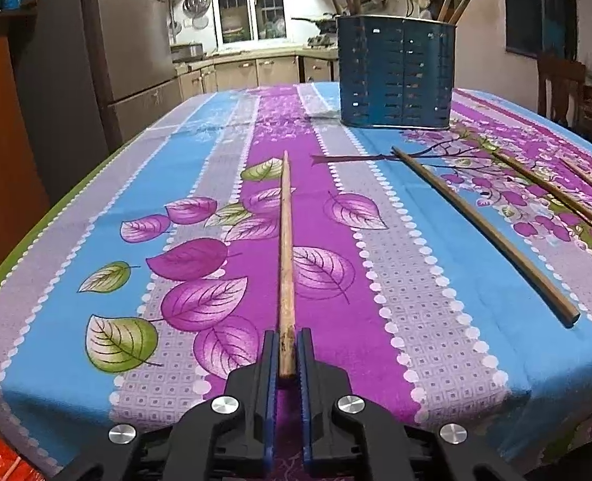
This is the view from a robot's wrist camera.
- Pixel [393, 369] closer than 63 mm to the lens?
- no
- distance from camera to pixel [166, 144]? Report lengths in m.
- approx. 0.399 m
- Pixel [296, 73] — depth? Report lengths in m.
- approx. 2.874 m
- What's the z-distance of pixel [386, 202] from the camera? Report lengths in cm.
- approx. 23.3 cm
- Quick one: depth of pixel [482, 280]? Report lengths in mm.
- approx. 158 mm
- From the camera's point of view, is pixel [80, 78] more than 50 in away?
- no
